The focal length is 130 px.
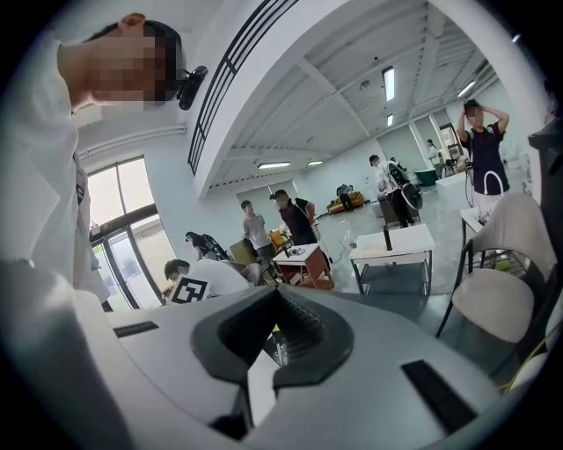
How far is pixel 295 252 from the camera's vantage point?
1.859 metres

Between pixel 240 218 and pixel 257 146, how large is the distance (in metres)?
2.356

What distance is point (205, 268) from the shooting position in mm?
1090

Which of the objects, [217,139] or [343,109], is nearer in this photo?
[217,139]

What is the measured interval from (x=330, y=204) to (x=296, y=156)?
2.907m

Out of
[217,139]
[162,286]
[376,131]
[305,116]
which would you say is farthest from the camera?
[376,131]

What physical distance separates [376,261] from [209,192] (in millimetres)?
4263

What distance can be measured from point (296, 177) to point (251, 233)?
15.486 feet

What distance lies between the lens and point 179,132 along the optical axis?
314.1cm

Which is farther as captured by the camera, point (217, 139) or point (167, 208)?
point (167, 208)

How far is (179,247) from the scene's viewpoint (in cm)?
297.3

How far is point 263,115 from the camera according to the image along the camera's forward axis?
5.934 feet

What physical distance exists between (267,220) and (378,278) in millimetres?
4242

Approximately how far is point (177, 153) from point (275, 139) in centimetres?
310.1

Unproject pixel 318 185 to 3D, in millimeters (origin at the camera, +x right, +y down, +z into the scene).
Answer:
(1785, -1558, 5765)

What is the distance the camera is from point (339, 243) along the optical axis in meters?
3.168

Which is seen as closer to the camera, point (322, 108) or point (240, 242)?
point (322, 108)

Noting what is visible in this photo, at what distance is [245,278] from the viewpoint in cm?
157.1

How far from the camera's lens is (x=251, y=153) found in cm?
267.1

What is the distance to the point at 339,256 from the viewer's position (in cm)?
261.1

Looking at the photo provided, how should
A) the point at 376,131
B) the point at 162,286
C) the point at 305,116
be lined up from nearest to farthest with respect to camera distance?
the point at 305,116
the point at 162,286
the point at 376,131

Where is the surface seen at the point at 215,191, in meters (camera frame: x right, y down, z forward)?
(-2.018, -0.914, 3.879)

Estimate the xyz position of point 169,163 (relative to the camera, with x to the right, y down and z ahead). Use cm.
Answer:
(-322.0, -165.1, 304.9)
